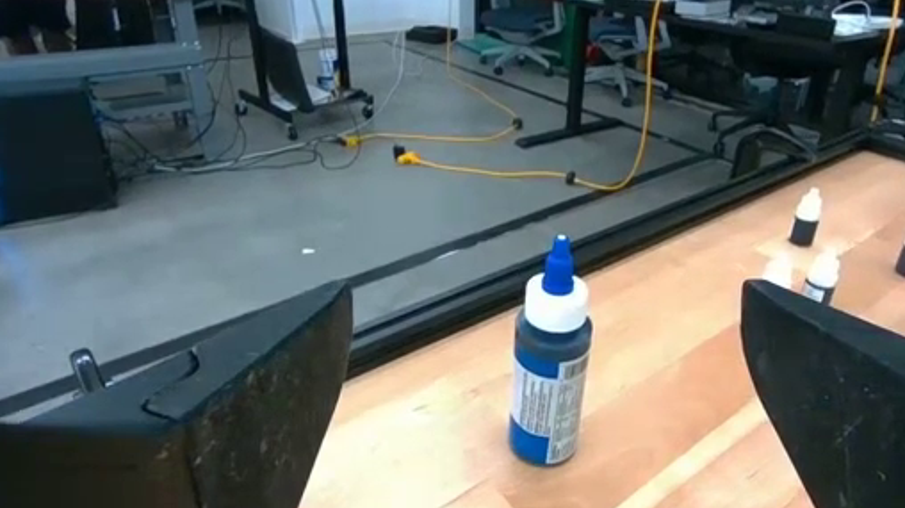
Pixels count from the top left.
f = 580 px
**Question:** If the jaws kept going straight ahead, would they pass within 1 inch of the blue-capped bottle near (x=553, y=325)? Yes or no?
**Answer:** no

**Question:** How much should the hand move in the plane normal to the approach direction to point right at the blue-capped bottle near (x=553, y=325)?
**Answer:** right 13 millimetres, down 74 millimetres

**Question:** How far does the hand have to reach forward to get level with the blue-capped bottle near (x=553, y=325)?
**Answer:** 116 millimetres

